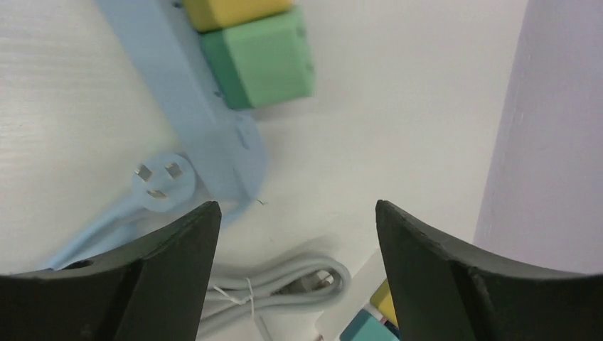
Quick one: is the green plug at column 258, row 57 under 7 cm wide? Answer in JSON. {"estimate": true}
